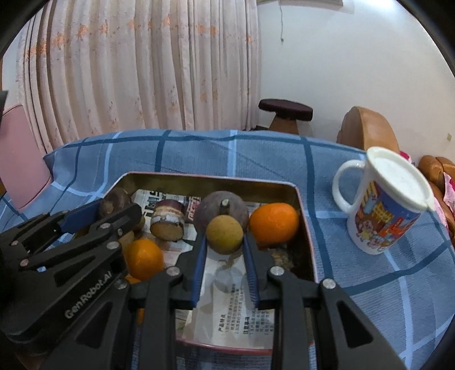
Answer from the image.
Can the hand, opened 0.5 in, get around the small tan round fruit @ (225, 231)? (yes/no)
no
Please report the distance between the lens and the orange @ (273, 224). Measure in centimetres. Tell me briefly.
The orange @ (273, 224) sits 13.9 cm from the camera.
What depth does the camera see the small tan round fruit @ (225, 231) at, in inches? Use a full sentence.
The depth of the small tan round fruit @ (225, 231) is 4.4 in.
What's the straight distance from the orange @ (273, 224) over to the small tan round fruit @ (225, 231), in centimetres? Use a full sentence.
The small tan round fruit @ (225, 231) lies at a distance from the orange @ (273, 224) of about 4.9 cm.
